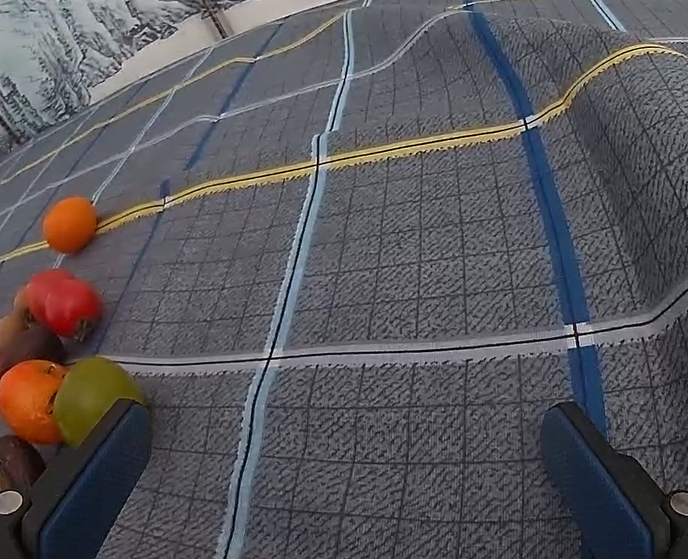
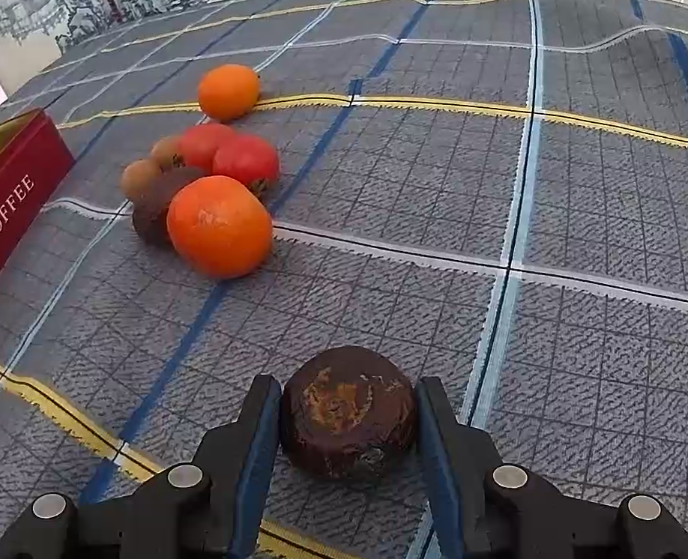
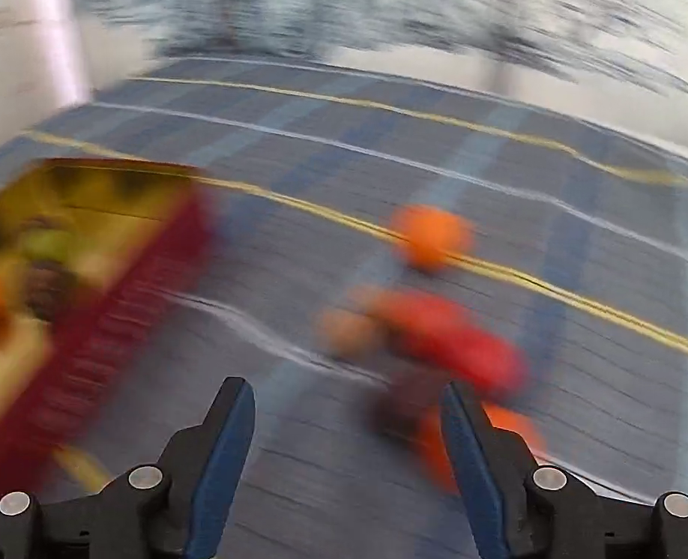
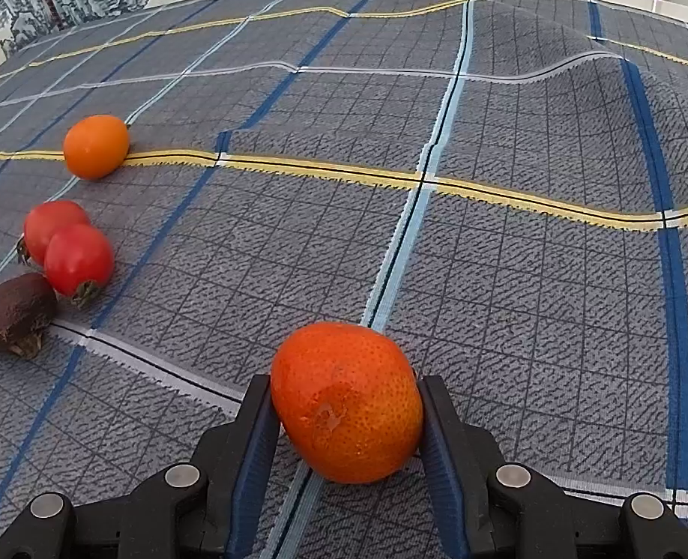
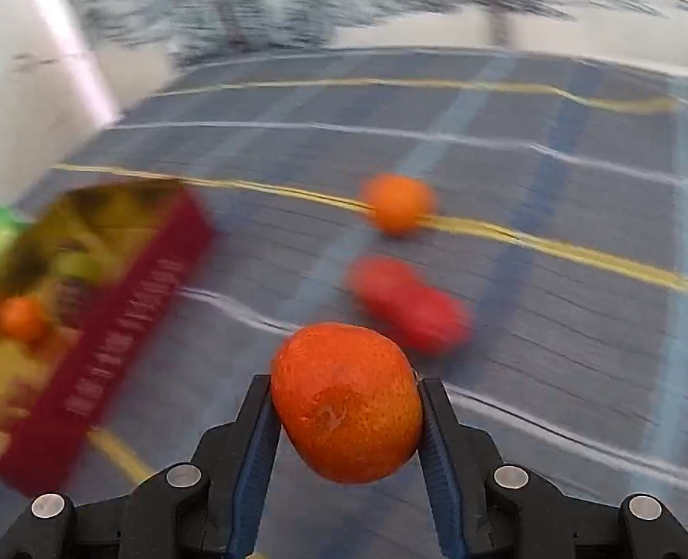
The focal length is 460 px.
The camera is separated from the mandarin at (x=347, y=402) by 3.8 inches.
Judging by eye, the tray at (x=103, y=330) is 9.2 inches from the camera.
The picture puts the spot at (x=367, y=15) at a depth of 26.1 inches.
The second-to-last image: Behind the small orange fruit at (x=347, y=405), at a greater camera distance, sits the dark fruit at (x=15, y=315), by 1.9 inches.
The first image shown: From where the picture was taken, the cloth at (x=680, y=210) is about 4.0 inches away.
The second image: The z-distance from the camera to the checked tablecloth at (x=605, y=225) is 6.3 inches.
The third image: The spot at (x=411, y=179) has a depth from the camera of 14.1 inches.
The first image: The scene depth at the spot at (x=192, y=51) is 25.7 inches.
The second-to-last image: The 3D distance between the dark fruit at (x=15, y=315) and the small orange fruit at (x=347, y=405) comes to 5.3 inches.
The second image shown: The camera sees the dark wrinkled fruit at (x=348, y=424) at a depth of 4.3 inches.
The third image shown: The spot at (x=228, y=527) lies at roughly 6.2 inches from the camera.
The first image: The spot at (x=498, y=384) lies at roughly 5.0 inches from the camera.
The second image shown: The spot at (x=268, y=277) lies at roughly 6.9 inches from the camera.
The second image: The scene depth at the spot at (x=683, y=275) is 5.4 inches.
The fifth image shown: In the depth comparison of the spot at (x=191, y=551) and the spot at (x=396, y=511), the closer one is the spot at (x=191, y=551).
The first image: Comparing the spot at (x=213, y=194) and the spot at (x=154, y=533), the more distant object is the spot at (x=213, y=194).
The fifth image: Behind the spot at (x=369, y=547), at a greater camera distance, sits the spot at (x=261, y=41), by 24.4 inches.
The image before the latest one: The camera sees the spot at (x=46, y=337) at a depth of 6.4 inches.
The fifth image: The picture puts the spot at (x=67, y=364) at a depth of 8.2 inches.
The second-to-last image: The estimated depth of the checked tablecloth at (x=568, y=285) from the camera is 5.7 inches.
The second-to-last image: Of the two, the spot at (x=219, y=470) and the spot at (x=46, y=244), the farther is the spot at (x=46, y=244).
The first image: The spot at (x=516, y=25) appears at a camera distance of 8.1 inches.
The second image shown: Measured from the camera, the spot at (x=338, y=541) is 4.3 inches away.
